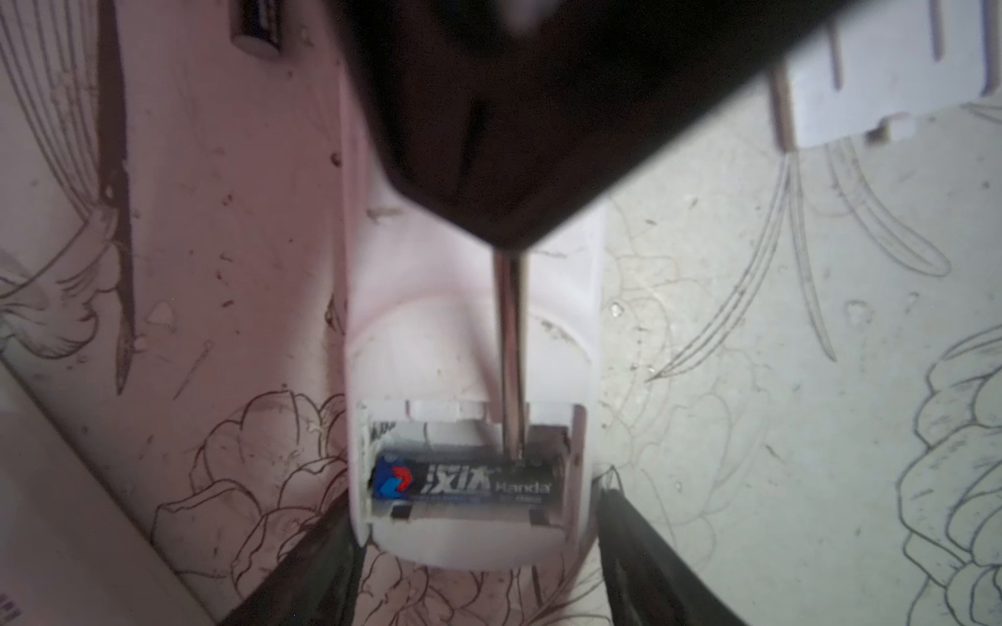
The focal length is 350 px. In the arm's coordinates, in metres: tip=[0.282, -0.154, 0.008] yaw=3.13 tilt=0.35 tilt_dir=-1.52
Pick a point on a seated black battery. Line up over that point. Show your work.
Seated black battery: at (466, 483)
Where the gripper would land: (478, 509)
Gap right in the picture: about -0.002 m
Gap up in the picture: about 0.012 m
Picture right, in the arm's axes = (cos(yaw), sin(yaw)) = (cos(3.13), sin(3.13)) = (-1.000, 0.012)
Picture up, in the arm's axes = (-sin(yaw), cos(yaw)) = (-0.012, -1.000)
Move = gap right * picture right + gap up * picture up = -0.002 * (-1.000, 0.012) + 0.012 * (-0.012, -1.000) = (0.002, -0.012) m
New position = tip + move = (0.282, -0.154) + (0.002, -0.012) = (0.284, -0.166) m
Length of the move = sqrt(0.002^2 + (-0.012)^2) = 0.012 m
Lined up to begin with (within 0.02 m)? 0.012 < 0.02, so yes
